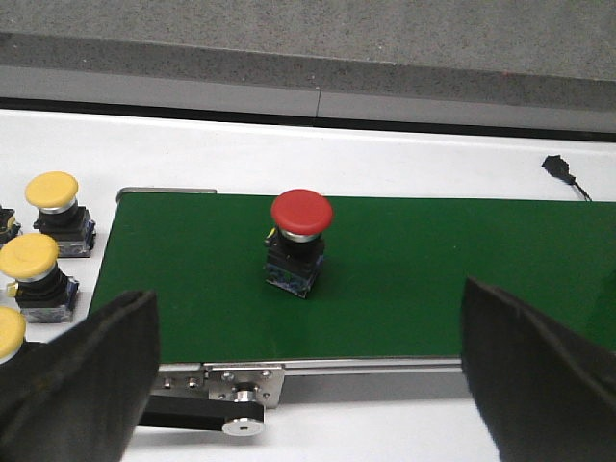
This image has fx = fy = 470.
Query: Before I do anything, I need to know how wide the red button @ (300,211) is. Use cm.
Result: 3.8
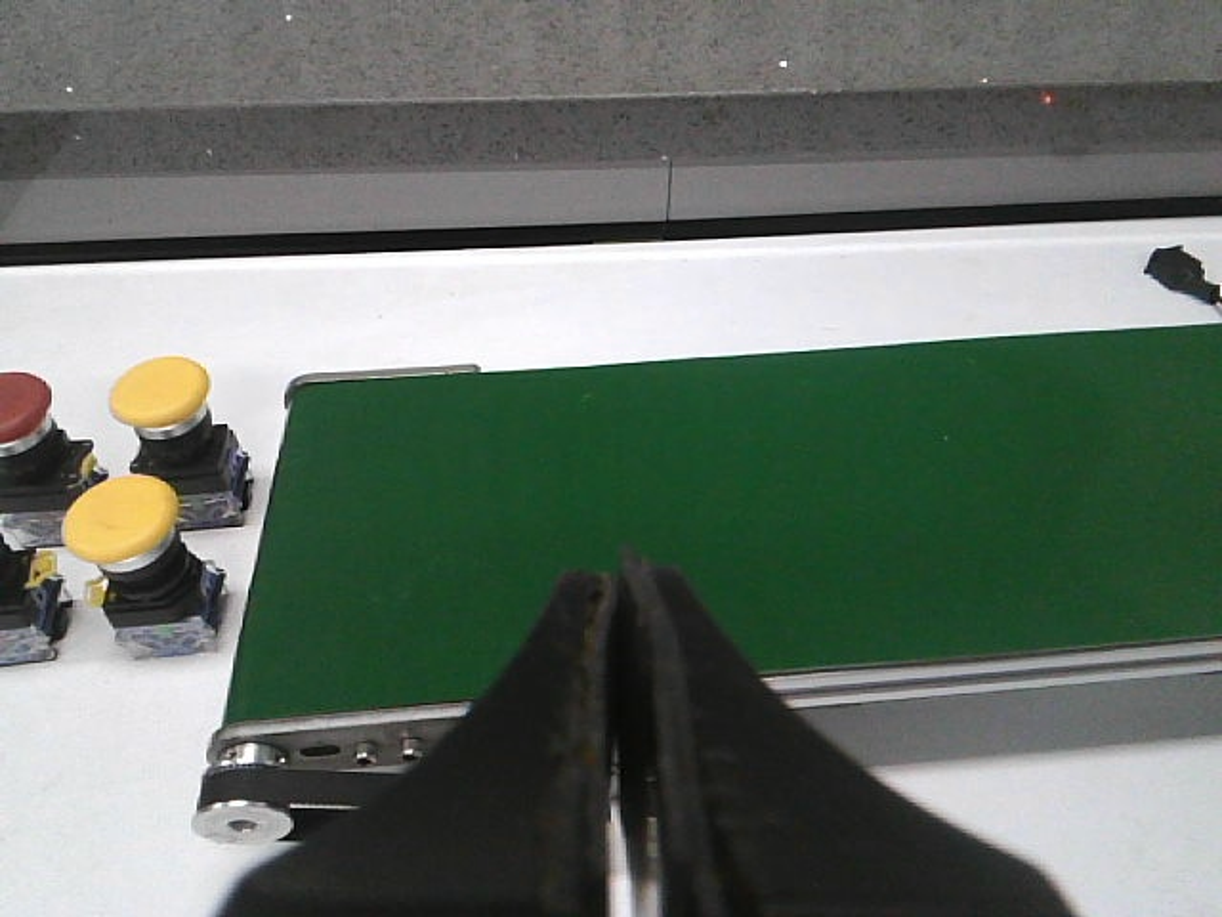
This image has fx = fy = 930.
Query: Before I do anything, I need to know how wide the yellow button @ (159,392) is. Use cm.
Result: 3.7
